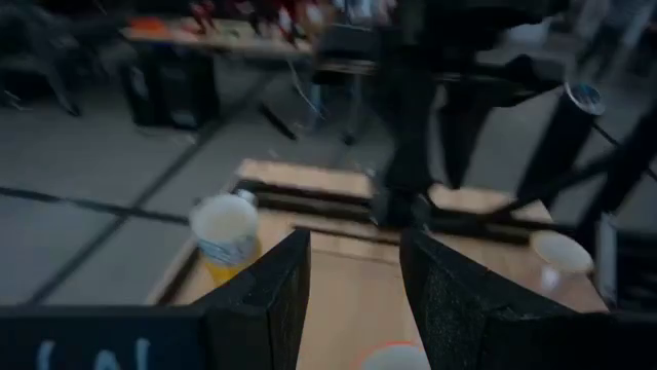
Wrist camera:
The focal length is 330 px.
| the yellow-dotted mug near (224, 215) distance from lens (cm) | 45 |
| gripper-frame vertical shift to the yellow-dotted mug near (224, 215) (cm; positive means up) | -13 |
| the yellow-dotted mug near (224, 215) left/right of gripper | left |
